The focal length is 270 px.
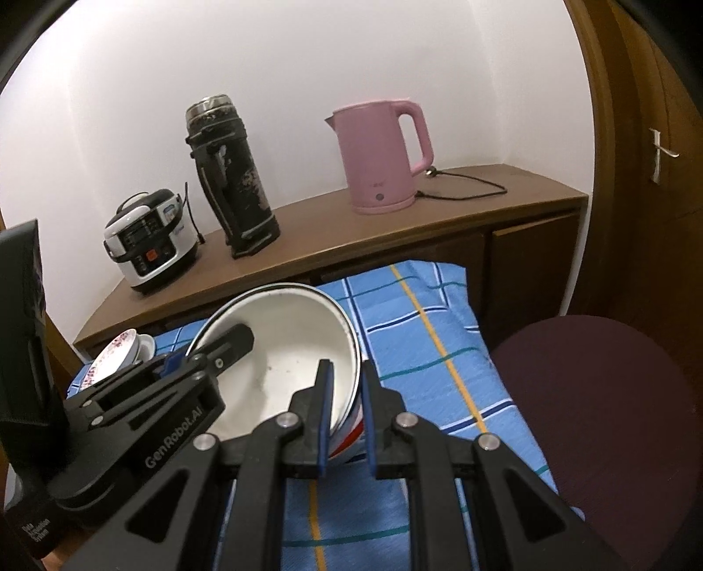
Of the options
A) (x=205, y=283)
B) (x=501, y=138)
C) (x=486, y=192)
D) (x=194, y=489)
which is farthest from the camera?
(x=501, y=138)

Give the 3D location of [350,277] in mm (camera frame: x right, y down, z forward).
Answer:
(13, -39, 445)

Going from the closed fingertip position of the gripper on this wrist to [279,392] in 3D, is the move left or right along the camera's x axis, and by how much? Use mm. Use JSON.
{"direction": "left", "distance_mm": 40}

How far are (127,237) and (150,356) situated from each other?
25.8 cm

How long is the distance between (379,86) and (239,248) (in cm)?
60.7

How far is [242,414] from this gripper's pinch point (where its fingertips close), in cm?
7.5

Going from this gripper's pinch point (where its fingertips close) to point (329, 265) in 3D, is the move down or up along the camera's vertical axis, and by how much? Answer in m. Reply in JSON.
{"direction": "up", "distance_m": 0.097}

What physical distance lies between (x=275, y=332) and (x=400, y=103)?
501 millimetres

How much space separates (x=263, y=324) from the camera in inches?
6.32

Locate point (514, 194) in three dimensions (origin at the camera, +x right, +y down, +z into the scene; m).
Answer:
(0.389, -0.242, 0.488)

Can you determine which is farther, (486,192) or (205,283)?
(486,192)

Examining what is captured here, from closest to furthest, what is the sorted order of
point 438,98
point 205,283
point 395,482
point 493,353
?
point 395,482 → point 493,353 → point 205,283 → point 438,98

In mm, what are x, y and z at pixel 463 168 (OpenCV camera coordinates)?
(393, -432, 740)

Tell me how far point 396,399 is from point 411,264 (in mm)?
375

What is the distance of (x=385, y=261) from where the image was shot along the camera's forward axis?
1.526ft

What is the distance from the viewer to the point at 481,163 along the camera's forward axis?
2.465ft

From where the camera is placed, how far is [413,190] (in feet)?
1.725

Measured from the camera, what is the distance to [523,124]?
557 mm

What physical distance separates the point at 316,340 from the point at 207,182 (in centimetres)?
40.8

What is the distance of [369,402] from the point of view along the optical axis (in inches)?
3.54

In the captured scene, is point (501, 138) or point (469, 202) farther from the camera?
point (501, 138)

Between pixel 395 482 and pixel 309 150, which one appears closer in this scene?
pixel 395 482

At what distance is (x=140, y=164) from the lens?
59.1cm

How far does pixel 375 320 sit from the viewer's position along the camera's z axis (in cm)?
34.8

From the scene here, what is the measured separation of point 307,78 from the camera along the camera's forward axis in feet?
1.825

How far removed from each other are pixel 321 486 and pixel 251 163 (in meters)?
0.526

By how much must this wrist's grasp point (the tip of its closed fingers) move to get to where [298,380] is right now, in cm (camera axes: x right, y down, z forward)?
(-2.8, 1.2, 2.8)
